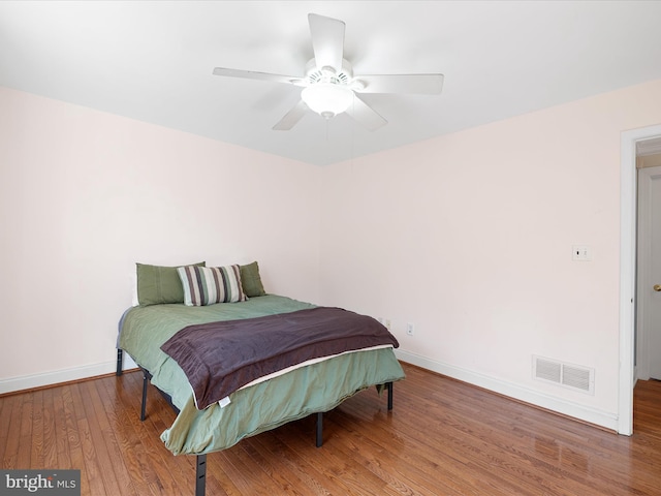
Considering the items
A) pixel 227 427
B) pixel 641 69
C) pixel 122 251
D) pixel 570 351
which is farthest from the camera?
pixel 122 251

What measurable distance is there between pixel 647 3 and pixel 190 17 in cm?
216

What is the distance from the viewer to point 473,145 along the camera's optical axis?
3020 millimetres

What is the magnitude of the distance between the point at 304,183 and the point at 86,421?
10.9 ft

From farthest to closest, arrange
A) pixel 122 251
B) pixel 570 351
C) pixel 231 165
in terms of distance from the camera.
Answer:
pixel 231 165 → pixel 122 251 → pixel 570 351

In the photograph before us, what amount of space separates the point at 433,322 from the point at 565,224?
4.72 ft

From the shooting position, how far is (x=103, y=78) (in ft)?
7.55

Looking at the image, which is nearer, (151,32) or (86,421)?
(151,32)

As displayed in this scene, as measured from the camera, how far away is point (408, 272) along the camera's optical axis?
3531mm

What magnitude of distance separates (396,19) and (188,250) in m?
2.83

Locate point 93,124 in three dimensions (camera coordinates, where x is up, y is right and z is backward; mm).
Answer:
(1081, -2076, -2871)

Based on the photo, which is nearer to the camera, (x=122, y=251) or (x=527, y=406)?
(x=527, y=406)

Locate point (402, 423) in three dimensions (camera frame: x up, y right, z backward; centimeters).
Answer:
(-121, 50, -227)

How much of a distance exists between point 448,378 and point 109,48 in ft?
11.9

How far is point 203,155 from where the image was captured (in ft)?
11.6

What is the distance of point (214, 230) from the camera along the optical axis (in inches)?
143

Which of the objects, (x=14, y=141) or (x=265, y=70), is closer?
(x=265, y=70)

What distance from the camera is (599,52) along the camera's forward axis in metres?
1.86

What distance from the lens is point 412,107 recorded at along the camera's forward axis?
2.62 metres

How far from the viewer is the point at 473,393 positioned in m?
2.80

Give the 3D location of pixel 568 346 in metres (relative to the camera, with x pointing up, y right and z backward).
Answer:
(-0.74, 1.78, -2.46)

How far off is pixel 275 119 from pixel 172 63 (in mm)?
1012

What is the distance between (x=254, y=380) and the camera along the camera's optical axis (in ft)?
5.51
